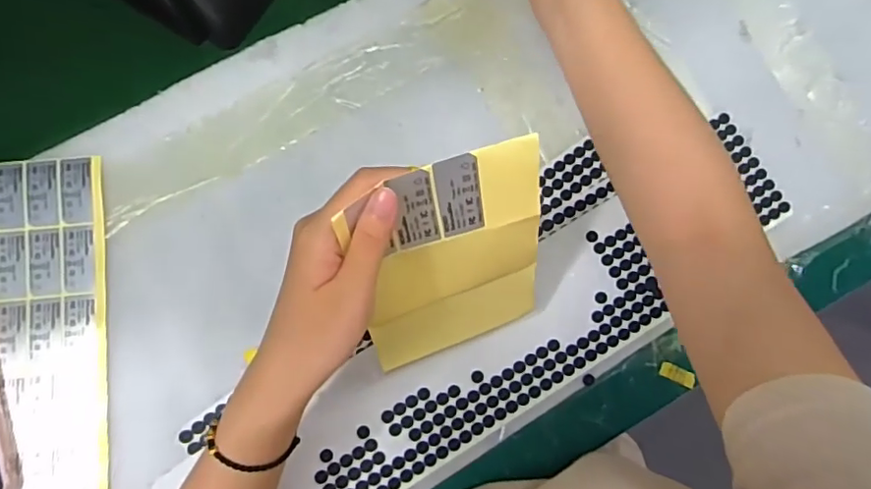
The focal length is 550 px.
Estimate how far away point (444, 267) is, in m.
0.341
